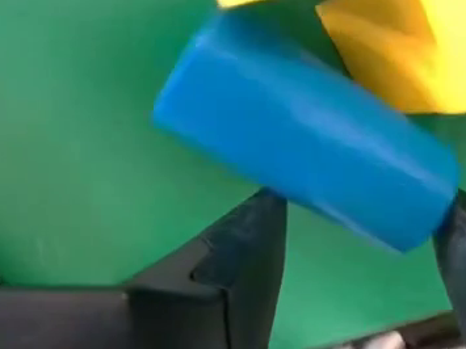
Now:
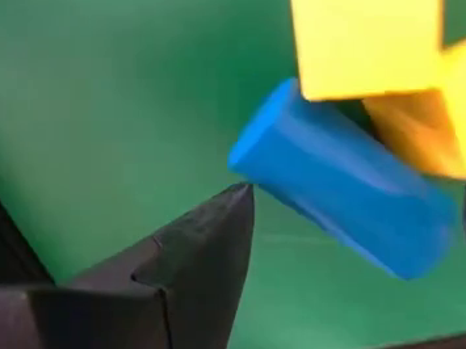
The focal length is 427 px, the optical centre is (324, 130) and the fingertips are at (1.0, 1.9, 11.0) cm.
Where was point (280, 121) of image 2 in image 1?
[202, 55]
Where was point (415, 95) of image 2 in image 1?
out of view
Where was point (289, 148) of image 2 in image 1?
[216, 82]
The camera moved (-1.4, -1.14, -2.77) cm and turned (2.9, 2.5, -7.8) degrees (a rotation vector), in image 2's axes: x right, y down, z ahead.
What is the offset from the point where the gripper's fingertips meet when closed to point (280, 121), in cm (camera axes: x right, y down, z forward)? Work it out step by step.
Same point in image 1: (202, 55)
Lens distortion: small
Corrected for the turn = (202, 55) rotated by (-2.9, -2.5, 7.8) degrees = (193, 59)
Parallax in x = 193 - 280 = -87 px
Pixels from centre = 193 - 324 = -131 px
Depth = (focal length * move right - pixels from centre * move ahead) / parallax = (427 * (-1.4) - (-131) * (-2.77)) / (-87) = (-597.8 - 362.87) / (-87) = -960.67 / (-87) = 11.0 cm
Right of the camera = (x - centre x) * depth / focal length = (280 - 324) * 11.0 / 427 = -1.1 cm
Down from the camera = (y - centre y) * depth / focal length = (121 - 130) * 11.0 / 427 = -0.2 cm
From the fingertips = (right, down, depth) - fingertips = (-1.1, -0.2, 11.0) - (1.0, 1.9, 11.0) = (-2.1, -2.1, 0.0) cm
Between the fingers? no
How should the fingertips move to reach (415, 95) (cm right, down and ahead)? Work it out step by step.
Same point in image 1: out of view, so can't triangulate
Depth by eye ≈ 11.1 cm
Right of the camera = (x - centre x) * depth / focal length = (415 - 324) * 11.1 / 427 = 2.4 cm
Down from the camera = (y - centre y) * depth / focal length = (95 - 130) * 11.1 / 427 = -0.9 cm
From the fingertips = (right, down, depth) - fingertips = (2.4, -0.9, 11.1) - (1.0, 1.9, 11.0) = (1.4, -2.8, 0.1) cm
Between the fingers? no
